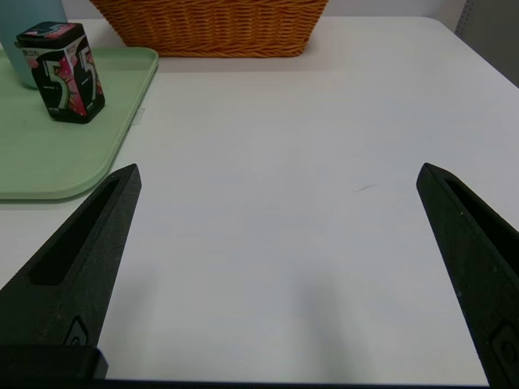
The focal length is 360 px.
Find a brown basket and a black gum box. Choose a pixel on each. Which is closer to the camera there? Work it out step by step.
Brown basket: at (190, 22), depth: about 41.1 cm
Black gum box: at (54, 45), depth: about 28.7 cm
Comparison: 28.7 < 41.1
Answer: black gum box
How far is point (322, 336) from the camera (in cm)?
18.3
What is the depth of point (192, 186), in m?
0.271
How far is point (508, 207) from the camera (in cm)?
25.0
